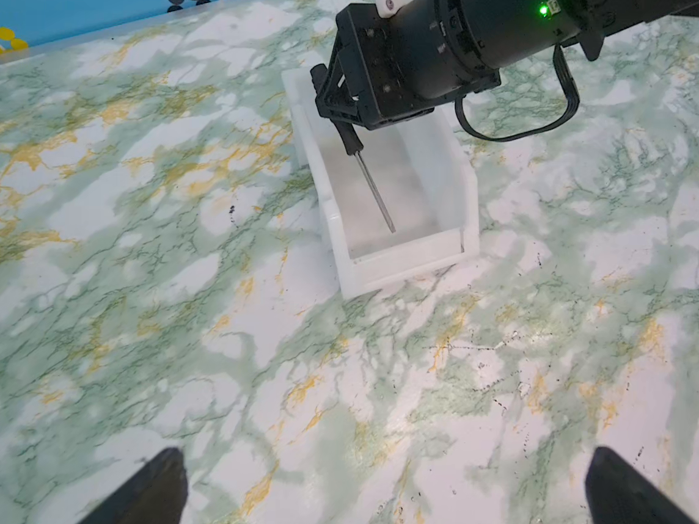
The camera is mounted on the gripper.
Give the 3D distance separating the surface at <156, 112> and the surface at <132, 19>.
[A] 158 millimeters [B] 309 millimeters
[A] 158 millimeters

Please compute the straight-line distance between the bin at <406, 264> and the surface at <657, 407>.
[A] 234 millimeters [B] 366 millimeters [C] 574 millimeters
[A] 234 millimeters

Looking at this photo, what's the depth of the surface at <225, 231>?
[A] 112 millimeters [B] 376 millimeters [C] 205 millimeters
[B] 376 millimeters

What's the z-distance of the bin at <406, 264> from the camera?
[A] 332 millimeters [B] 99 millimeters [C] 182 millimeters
[A] 332 millimeters

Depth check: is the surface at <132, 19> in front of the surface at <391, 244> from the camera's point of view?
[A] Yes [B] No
[B] No

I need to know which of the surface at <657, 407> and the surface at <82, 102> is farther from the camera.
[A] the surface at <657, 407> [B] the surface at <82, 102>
[B] the surface at <82, 102>

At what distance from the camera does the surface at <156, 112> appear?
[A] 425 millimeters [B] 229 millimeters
[A] 425 millimeters

